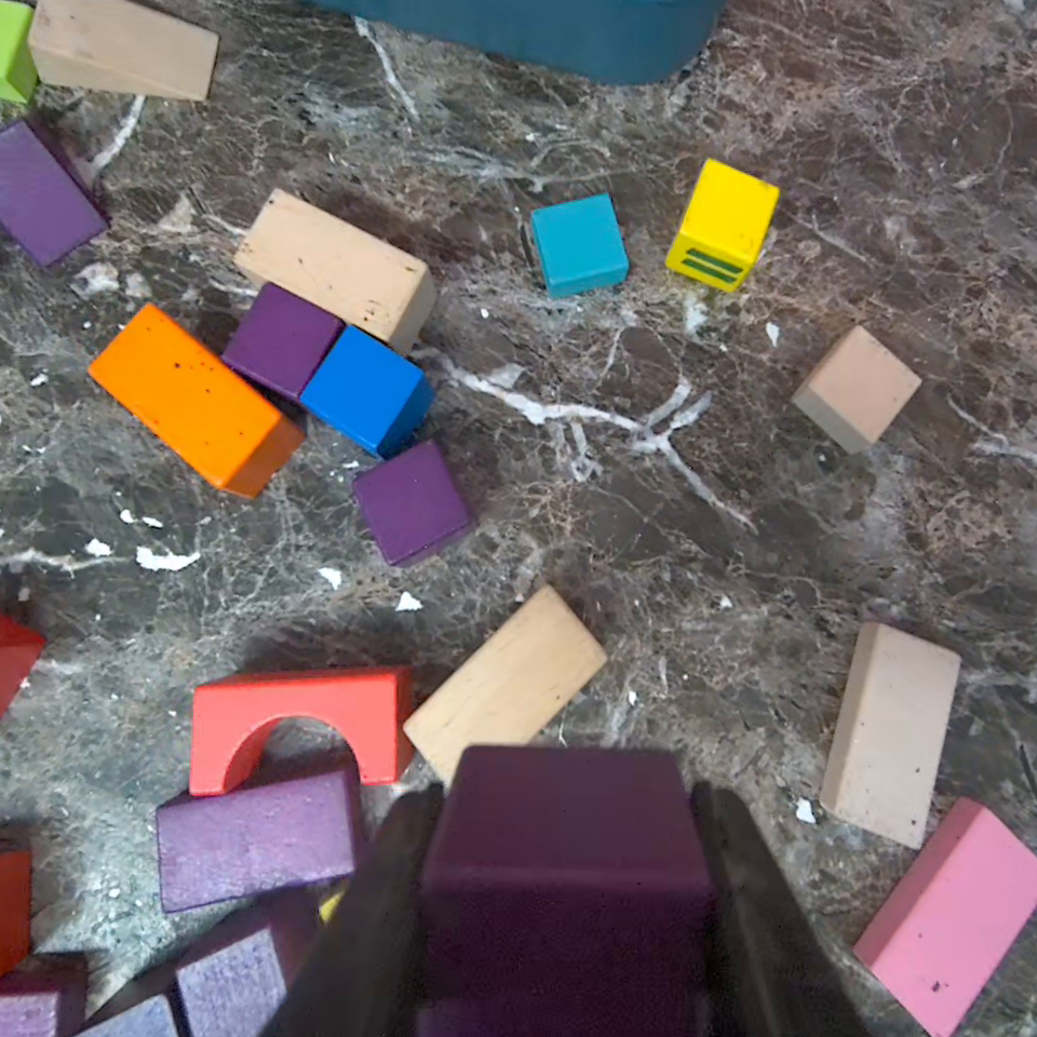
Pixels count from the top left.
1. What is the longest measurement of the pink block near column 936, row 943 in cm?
In the real world, the longest dimension of the pink block near column 936, row 943 is about 5.9 cm.
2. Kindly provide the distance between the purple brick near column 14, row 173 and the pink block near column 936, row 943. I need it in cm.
Measured point to point, the purple brick near column 14, row 173 and the pink block near column 936, row 943 are 38.8 cm apart.
